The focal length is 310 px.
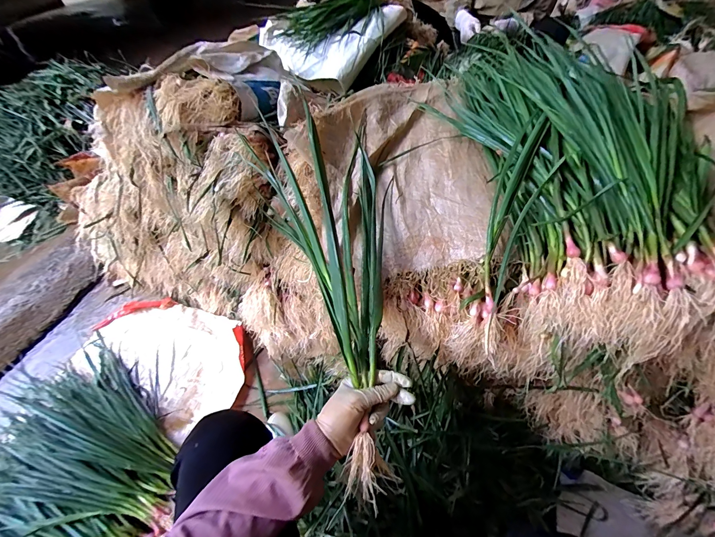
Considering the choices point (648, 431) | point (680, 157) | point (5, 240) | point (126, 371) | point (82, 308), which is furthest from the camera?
point (5, 240)

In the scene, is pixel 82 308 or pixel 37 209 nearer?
pixel 82 308

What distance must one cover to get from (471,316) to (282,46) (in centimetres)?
116.4

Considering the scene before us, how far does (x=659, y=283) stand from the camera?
1.137ft

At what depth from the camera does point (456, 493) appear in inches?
23.26

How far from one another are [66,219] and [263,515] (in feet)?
4.387

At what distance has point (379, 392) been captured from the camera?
39.7 centimetres

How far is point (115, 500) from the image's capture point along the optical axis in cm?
64.6

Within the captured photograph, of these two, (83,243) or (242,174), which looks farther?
(83,243)

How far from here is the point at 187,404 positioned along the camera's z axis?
2.772 feet

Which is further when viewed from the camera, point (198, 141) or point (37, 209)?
point (37, 209)

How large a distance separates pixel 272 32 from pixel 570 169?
117.4cm

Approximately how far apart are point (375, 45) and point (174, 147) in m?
0.805

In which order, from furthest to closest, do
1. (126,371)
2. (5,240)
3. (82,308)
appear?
1. (5,240)
2. (82,308)
3. (126,371)

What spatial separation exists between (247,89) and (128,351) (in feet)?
2.723

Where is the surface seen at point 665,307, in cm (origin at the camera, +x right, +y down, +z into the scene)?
(34.9, 4.5, 34.6)

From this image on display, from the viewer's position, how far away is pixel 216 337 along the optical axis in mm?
959

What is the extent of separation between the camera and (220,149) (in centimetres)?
59.9

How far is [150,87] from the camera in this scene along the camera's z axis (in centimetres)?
62.7

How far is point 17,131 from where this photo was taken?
4.463 ft

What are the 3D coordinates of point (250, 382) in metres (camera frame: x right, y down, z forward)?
(-0.307, 0.327, 0.876)

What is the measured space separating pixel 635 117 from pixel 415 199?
34.0 centimetres

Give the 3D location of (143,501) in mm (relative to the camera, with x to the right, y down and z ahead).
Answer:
(-451, 490, 643)
